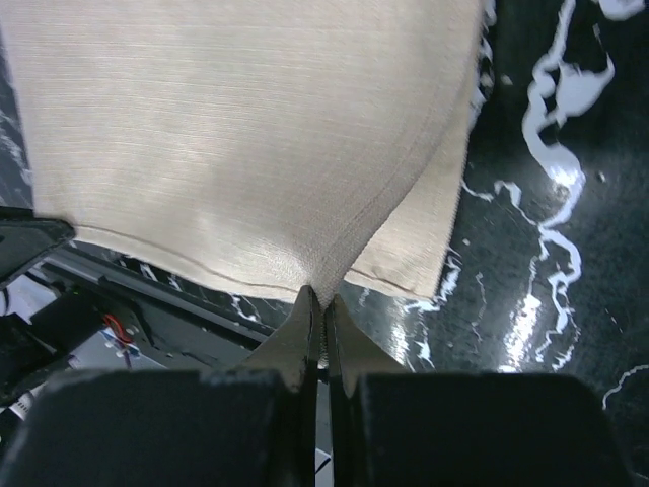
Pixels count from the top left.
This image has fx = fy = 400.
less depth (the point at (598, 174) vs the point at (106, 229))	The point at (598, 174).
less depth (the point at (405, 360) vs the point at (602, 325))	The point at (405, 360).
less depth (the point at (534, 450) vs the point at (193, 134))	The point at (534, 450).
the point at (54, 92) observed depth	22.7 cm.
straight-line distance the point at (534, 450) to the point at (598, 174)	15.1 cm.
